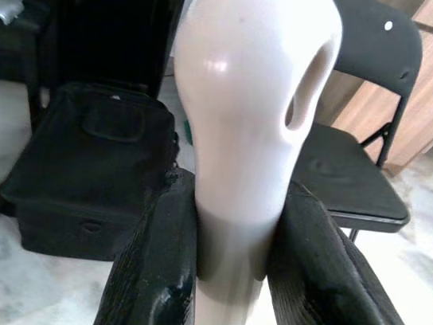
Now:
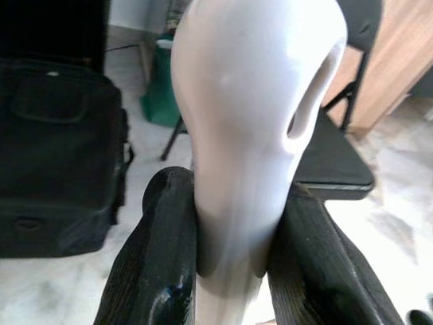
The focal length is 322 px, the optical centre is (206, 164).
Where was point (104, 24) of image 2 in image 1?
[163, 56]
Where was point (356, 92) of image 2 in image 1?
[392, 131]
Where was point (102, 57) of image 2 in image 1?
[158, 86]
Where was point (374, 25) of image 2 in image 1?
[413, 72]
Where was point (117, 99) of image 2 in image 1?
[170, 123]
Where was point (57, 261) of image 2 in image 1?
[107, 264]
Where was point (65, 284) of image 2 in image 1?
hidden
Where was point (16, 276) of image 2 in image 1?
[71, 274]
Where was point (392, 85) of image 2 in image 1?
[428, 126]
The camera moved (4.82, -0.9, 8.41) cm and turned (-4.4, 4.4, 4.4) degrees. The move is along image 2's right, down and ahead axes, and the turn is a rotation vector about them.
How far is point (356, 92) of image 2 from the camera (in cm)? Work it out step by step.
Same point in image 1: (392, 131)
Lens distortion: small
With the camera's turn undone = (392, 131) rotated by (4.4, -4.4, -4.4) degrees = (359, 95)
Disparity in x = 359 - 356 = 3 px, too small to triangulate
Depth: about 86.0 cm
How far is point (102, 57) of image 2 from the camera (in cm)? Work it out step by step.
Same point in image 1: (158, 86)
Lens distortion: small
With the camera's turn undone = (158, 86) rotated by (4.4, -4.4, -4.4) degrees = (124, 63)
Disparity in x = 124 - 102 = 22 px
Pixels from centre = 124 - 206 = -82 px
Depth = (focal length * move right - pixels from centre * move ahead) / disparity = (322 * 4.82 - (-82) * 8.41) / 22 = (1552.04 - (-689.62)) / 22 = 2241.66 / 22 = 101.9 cm
